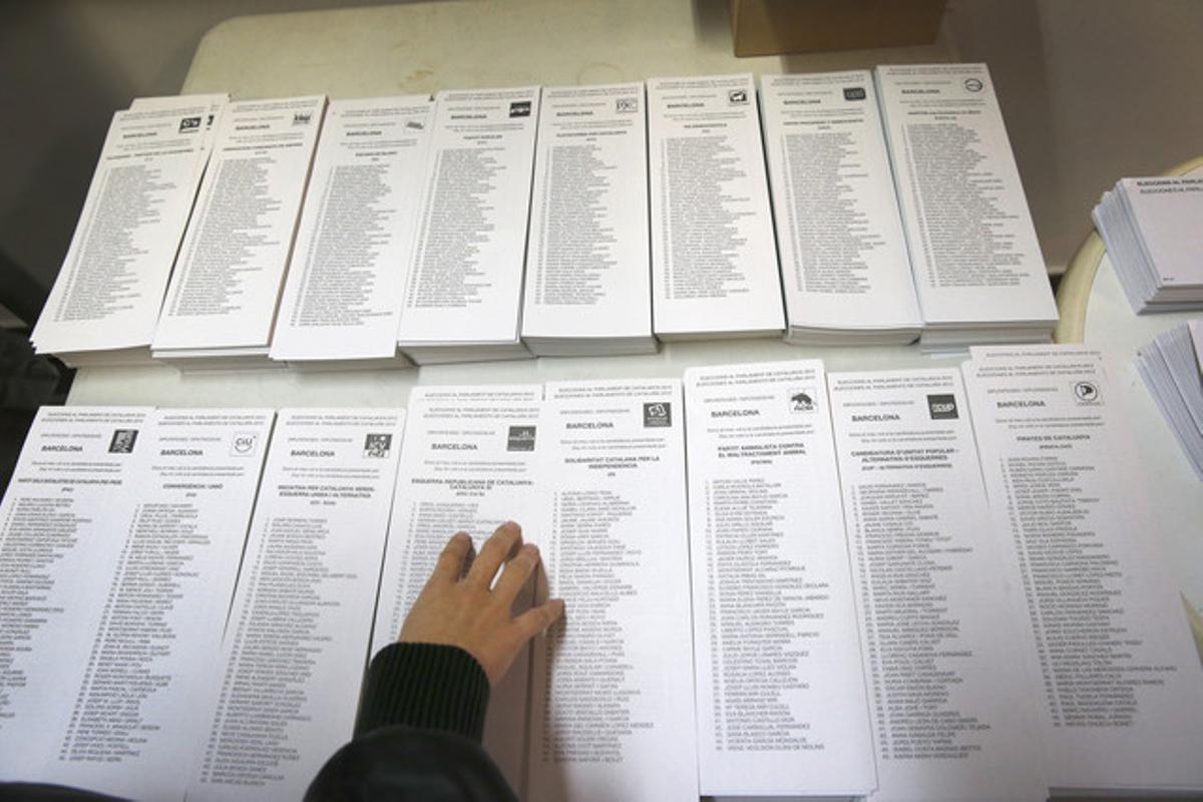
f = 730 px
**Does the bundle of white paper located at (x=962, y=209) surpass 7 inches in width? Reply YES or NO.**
NO

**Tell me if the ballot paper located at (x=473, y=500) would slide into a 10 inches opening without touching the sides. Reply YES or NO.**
YES

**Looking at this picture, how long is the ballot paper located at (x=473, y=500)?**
Around 11.5 inches

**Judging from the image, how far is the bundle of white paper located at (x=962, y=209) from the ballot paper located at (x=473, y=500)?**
Around 17.7 inches

